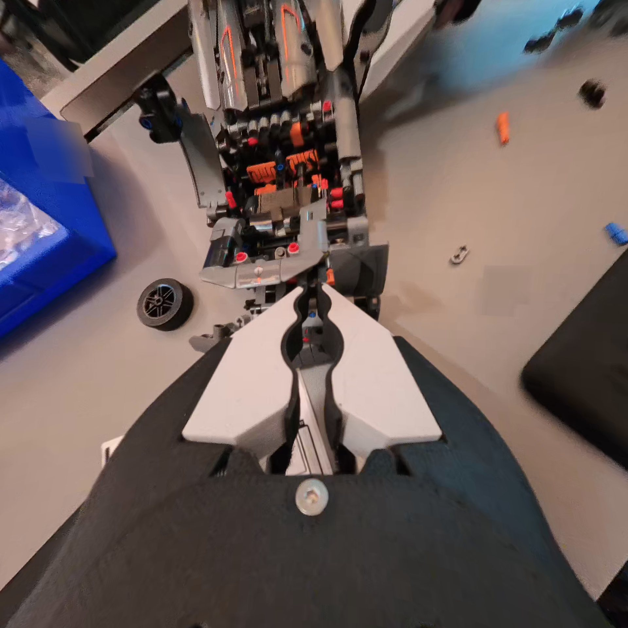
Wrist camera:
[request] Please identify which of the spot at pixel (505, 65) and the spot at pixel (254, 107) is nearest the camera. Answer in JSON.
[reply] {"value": "spot at pixel (254, 107)"}
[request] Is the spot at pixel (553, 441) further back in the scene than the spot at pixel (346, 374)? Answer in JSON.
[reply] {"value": true}
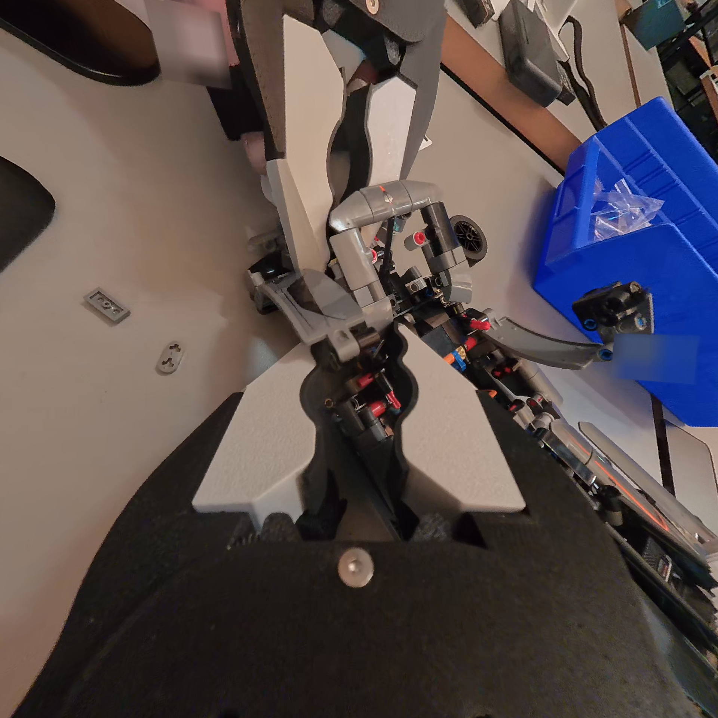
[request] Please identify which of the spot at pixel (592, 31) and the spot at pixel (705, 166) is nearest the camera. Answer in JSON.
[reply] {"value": "spot at pixel (705, 166)"}
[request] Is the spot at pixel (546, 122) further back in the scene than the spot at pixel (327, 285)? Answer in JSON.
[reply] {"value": true}
